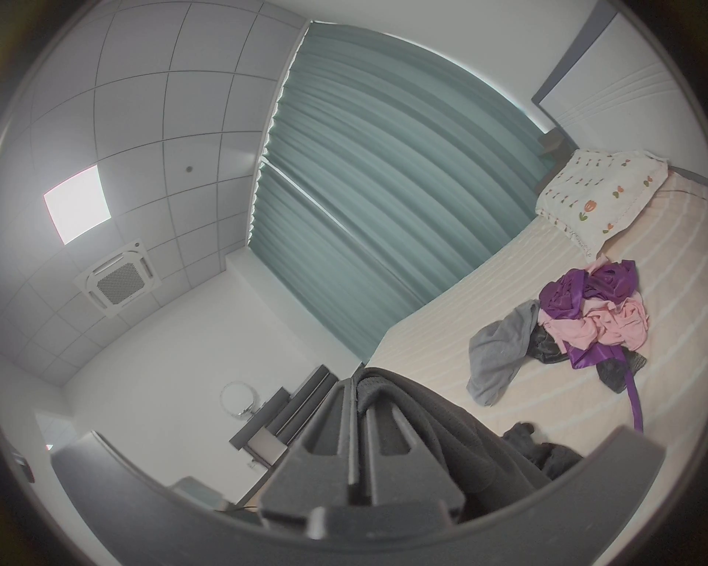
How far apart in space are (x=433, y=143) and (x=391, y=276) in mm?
1248

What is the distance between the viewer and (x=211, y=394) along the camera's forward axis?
2032 mm

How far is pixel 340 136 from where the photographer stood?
1446 millimetres

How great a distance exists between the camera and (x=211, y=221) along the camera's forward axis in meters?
2.119

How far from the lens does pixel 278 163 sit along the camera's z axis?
192.5 cm

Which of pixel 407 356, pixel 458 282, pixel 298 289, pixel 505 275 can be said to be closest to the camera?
pixel 505 275

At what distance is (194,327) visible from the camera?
93.15 inches

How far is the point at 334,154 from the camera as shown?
157.0cm

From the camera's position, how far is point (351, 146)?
4.763ft

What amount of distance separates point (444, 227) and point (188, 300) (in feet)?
11.979

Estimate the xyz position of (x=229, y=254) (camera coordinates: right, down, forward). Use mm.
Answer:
(-2132, -503, 2907)

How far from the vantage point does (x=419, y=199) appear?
1416mm

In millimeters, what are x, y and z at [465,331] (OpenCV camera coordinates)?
(477, 204, 727)

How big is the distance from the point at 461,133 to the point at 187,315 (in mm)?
3950

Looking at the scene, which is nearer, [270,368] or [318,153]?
[318,153]

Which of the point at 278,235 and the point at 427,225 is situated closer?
the point at 427,225

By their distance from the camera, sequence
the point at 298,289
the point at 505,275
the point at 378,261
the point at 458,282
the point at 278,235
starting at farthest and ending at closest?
the point at 298,289 → the point at 278,235 → the point at 378,261 → the point at 458,282 → the point at 505,275

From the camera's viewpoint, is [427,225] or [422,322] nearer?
[422,322]

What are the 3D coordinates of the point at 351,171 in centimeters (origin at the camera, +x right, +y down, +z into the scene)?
(-1.9, -100.8, 157.9)

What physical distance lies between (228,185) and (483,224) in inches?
108.14

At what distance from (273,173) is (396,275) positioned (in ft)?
6.244

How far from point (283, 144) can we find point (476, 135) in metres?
1.890

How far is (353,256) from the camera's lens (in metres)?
2.059
